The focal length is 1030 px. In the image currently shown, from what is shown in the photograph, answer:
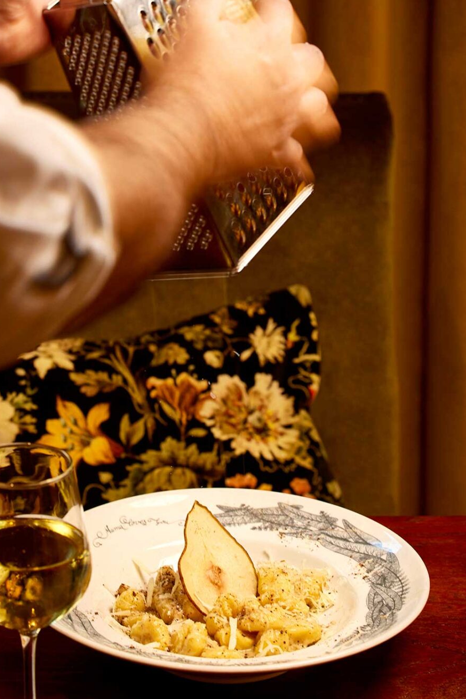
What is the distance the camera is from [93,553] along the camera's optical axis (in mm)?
1073

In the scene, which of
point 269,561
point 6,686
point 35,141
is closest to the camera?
point 35,141

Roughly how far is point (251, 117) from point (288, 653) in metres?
0.45

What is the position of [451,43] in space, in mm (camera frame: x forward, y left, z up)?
(2085, -444, 620)

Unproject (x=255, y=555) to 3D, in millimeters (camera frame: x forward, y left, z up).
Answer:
(1131, -24, -222)

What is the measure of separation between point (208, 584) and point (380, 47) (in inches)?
54.0

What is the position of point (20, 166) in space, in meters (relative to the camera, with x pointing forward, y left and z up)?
(0.57, 0.12, 0.10)

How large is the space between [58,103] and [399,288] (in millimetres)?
895

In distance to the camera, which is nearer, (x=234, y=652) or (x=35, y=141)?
(x=35, y=141)

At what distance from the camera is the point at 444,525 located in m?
1.21

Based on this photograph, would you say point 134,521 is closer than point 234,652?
No

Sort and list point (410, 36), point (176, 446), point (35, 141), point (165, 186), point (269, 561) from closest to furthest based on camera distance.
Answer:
1. point (35, 141)
2. point (165, 186)
3. point (269, 561)
4. point (176, 446)
5. point (410, 36)

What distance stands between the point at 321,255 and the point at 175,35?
2.94 feet

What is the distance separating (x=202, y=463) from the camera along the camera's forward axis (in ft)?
5.15

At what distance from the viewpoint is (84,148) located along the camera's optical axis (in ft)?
2.02

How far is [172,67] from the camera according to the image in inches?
31.7

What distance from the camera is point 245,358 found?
1609 millimetres

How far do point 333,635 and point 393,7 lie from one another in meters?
1.55

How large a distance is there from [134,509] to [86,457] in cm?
36

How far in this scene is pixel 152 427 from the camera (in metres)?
1.54

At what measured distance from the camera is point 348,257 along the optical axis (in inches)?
69.5

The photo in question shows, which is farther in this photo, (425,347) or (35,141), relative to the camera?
(425,347)

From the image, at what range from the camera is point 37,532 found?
0.77 meters
